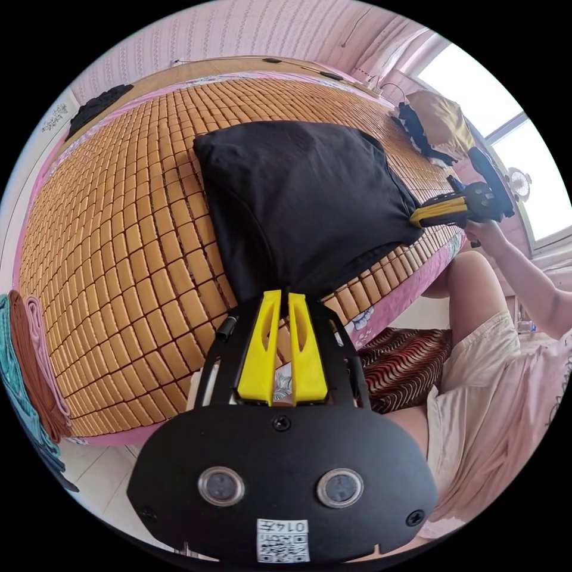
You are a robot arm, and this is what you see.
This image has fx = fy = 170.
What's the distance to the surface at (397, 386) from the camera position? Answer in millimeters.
312
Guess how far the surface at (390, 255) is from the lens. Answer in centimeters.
28.7
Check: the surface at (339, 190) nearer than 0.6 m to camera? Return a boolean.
true
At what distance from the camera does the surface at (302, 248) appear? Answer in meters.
0.226
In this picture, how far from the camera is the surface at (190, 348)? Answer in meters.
0.187
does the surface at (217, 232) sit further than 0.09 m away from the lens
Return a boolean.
true
